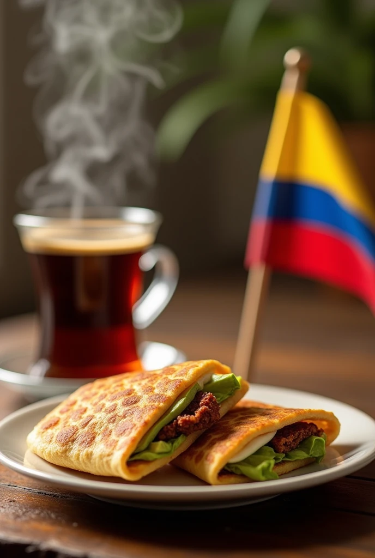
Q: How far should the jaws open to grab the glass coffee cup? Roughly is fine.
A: 3 inches.
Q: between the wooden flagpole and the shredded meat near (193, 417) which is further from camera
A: The wooden flagpole.
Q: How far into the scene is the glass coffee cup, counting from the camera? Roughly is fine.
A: 29 inches.
